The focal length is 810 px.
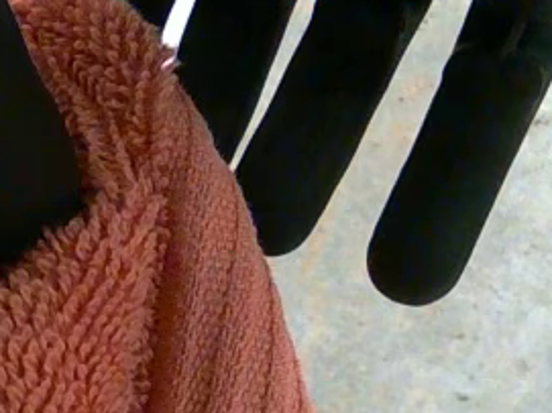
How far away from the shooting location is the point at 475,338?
0.78 meters

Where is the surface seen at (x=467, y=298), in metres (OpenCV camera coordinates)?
(0.181, 0.089, 0.796)

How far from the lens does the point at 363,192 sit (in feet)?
2.91

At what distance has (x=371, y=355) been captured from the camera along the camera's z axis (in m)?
0.82

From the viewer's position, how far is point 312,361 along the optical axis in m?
0.85

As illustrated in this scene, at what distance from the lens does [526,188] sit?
81.0cm

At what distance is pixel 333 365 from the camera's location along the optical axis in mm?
833

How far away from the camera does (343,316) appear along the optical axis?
849 millimetres

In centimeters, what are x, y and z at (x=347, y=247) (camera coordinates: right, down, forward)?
(7.4, 4.4, 87.5)

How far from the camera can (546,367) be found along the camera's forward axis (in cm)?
73.7

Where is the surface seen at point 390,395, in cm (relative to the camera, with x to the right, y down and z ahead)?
(11.0, 18.5, 79.4)

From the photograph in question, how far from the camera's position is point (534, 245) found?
785 mm
